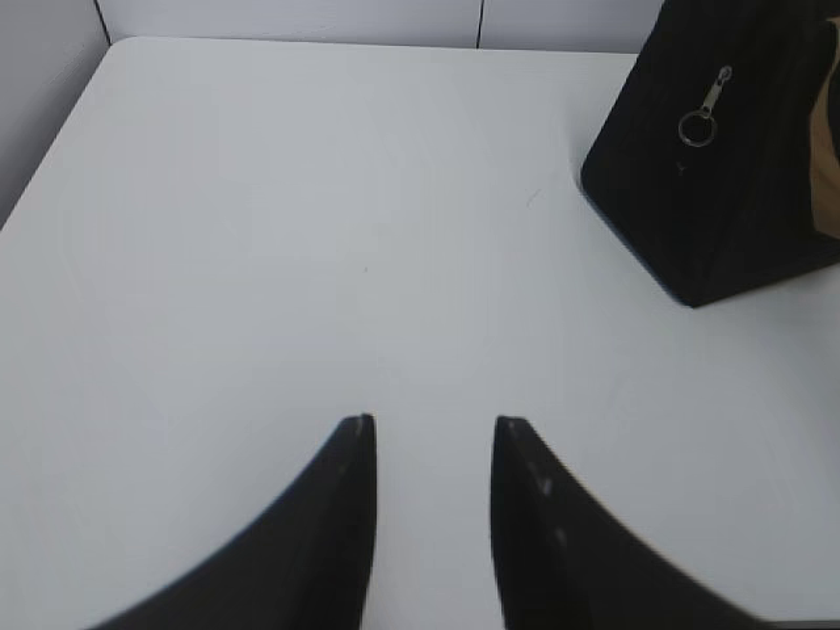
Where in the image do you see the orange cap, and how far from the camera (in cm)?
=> Not in frame
